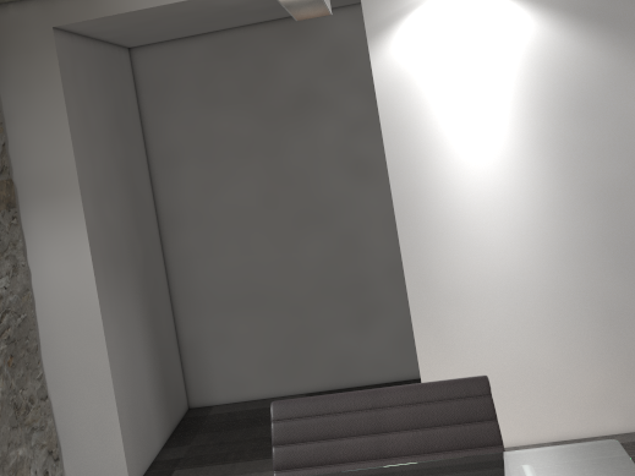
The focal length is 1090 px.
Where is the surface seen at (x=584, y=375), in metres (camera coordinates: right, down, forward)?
(1.07, 0.55, 4.49)

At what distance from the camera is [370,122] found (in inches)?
228

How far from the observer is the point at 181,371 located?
598cm

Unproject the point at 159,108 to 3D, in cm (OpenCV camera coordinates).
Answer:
(-86, -71, 585)

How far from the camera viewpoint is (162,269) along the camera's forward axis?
231 inches

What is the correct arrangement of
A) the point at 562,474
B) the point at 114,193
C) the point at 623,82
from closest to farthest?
the point at 562,474
the point at 623,82
the point at 114,193

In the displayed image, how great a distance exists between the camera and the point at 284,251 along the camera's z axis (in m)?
5.89

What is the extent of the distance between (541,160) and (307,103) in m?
1.73

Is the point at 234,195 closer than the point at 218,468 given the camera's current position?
No

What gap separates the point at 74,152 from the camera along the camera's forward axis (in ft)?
14.9

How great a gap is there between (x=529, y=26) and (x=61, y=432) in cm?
259

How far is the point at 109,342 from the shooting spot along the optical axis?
466 cm

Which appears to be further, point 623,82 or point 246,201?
point 246,201

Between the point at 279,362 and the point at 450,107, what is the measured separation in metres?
2.11

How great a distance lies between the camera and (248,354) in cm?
597

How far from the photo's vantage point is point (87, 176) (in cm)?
468

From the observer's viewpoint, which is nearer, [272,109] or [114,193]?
[114,193]

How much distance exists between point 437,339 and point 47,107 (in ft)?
6.23

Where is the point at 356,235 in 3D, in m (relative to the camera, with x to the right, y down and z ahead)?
(0.21, -0.01, 5.86)

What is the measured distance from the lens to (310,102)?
5.80 metres

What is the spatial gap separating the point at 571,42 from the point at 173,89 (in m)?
2.33

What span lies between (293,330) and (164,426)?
0.92 metres

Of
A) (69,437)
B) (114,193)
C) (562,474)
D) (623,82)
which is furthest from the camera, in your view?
(114,193)
